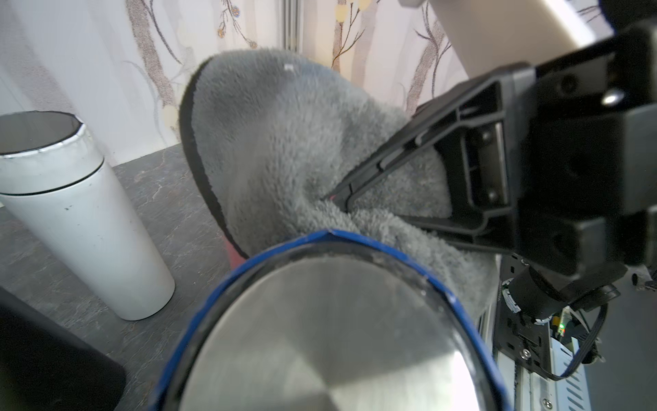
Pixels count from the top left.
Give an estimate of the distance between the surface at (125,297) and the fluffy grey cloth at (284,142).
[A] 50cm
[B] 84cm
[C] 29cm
[C]
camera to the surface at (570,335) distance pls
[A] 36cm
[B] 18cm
[A]
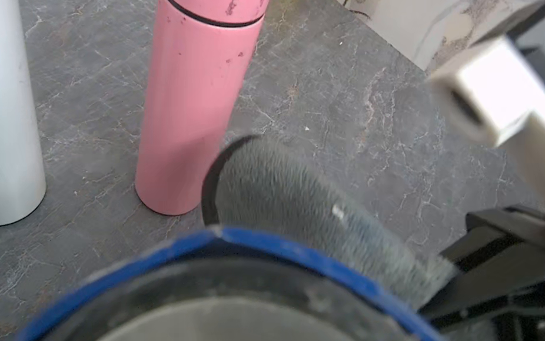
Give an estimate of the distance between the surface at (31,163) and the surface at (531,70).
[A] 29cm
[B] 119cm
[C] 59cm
[A]
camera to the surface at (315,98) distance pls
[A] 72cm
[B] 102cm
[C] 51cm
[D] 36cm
[C]
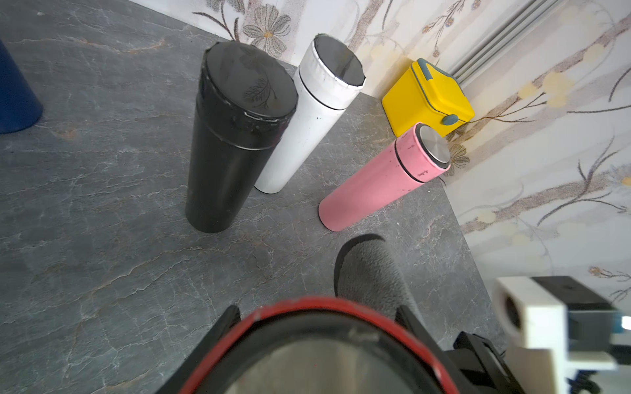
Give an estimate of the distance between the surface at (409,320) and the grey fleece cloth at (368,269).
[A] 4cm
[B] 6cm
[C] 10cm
[C]
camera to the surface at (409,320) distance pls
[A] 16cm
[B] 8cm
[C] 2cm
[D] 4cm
[B]
